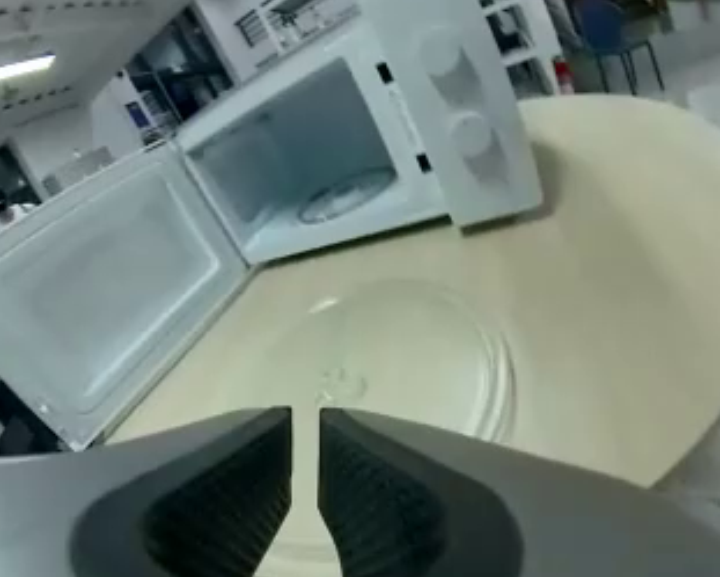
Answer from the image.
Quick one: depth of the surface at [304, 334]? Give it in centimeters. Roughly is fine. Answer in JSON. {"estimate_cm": 37}
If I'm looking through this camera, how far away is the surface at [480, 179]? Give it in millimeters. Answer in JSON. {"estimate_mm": 325}
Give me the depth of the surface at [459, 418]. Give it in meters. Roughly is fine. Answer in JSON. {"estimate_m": 0.23}
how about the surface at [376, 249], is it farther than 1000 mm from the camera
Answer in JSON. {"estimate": false}
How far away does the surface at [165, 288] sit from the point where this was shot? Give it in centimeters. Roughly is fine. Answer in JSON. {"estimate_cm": 42}
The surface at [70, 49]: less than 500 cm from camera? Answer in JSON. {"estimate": true}
